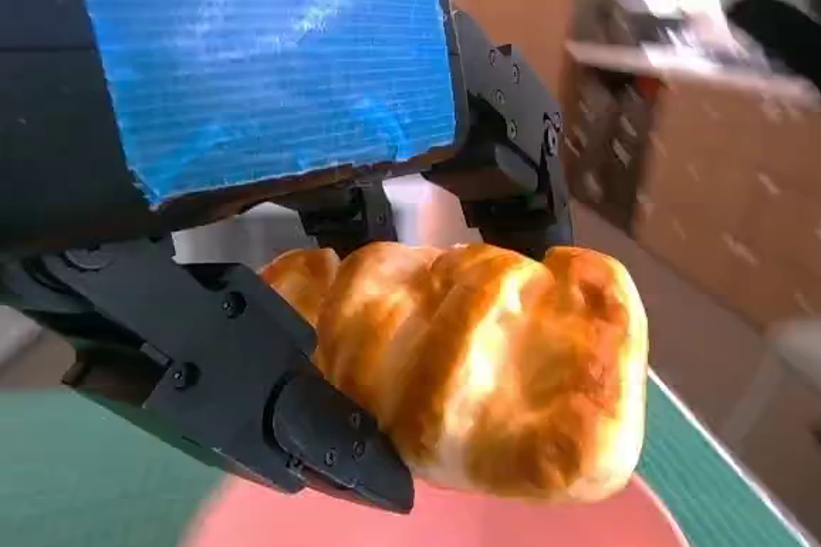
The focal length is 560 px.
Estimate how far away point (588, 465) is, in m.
0.10
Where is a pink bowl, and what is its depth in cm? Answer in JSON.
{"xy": [257, 536], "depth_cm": 23.4}
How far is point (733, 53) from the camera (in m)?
2.44
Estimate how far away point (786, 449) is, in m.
1.49
